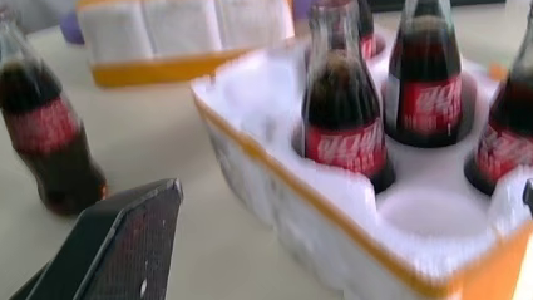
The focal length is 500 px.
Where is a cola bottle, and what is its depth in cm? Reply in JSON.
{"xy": [343, 131], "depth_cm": 28.1}
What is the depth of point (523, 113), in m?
0.264
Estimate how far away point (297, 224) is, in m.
0.309
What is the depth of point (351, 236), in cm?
24.9
